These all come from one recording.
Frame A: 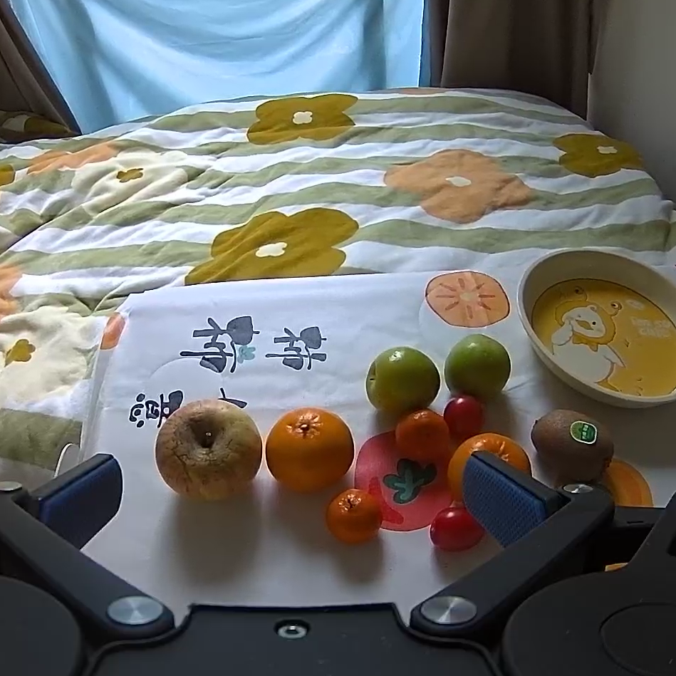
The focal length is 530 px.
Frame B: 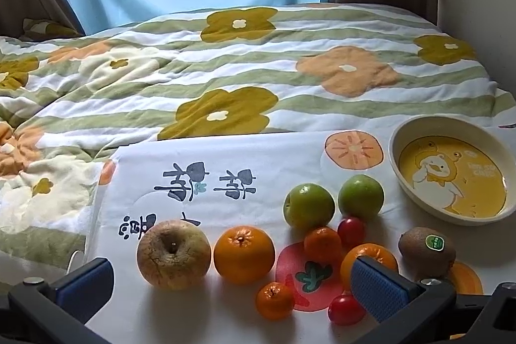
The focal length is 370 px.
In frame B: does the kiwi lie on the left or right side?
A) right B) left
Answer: A
